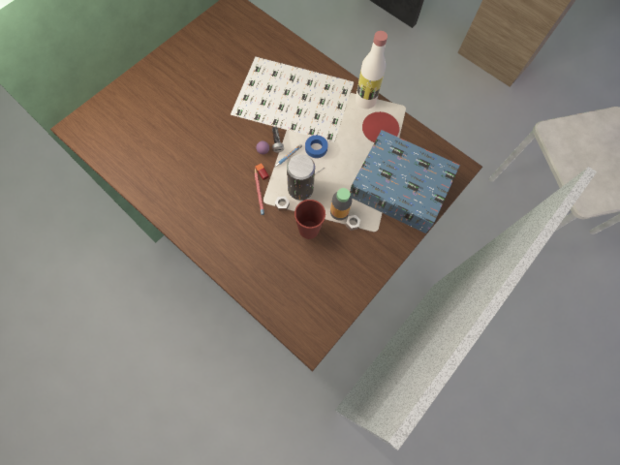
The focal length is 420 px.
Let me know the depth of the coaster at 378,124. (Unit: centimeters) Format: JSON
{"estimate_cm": 115.8}

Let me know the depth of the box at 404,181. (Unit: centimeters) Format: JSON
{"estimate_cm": 103.0}

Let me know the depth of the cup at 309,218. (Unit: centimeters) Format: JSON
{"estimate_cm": 104.4}

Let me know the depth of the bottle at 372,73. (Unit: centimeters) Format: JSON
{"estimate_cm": 104.8}

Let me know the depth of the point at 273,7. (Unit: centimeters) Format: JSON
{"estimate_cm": 252.3}

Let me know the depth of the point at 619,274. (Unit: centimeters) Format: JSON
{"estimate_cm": 200.3}

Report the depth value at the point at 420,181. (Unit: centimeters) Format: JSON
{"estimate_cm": 103.1}

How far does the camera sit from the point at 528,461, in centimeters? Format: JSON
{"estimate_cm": 171.7}

